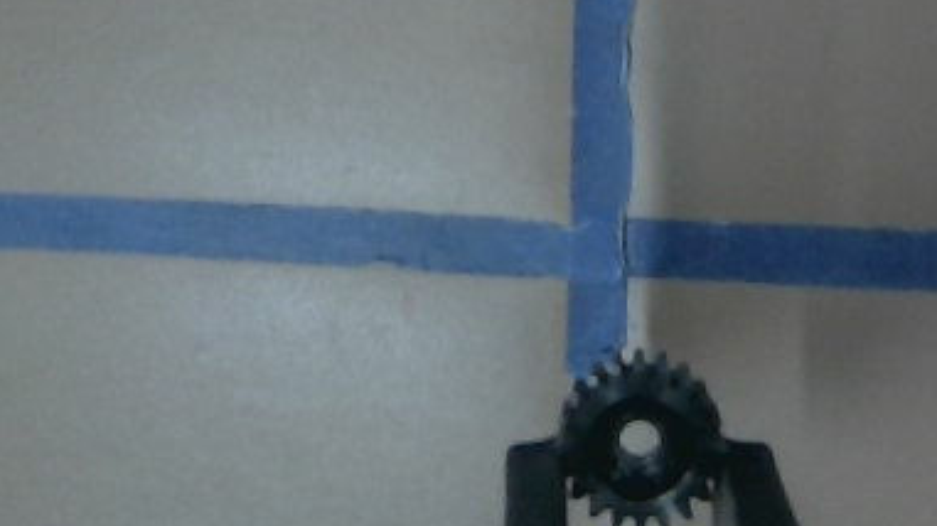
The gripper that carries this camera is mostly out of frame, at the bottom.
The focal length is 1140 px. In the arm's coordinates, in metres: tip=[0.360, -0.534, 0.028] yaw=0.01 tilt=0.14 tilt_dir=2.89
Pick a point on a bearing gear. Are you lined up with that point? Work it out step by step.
Bearing gear: at (630, 451)
Spot straight below the gripper: (637, 514)
Gap right in the picture ≈ 0.000 m
Gap up in the picture ≈ 0.010 m
Picture right, in the arm's axes = (cos(yaw), sin(yaw)) = (cos(0.01), sin(0.01)) = (1.000, 0.010)
Picture up, in the arm's axes = (-sin(yaw), cos(yaw)) = (-0.010, 1.000)
Move = gap right × picture right + gap up × picture up = 0.000 × (1.000, 0.010) + 0.010 × (-0.010, 1.000) = (0.000, 0.010) m
Goal = tip + move = (0.360, -0.534) + (0.000, 0.010) = (0.360, -0.524) m
Distance to move = √(0.000² + 0.010²) = 0.010 m
Lined up (within 0.02 m)? 0.010 < 0.02, so yes
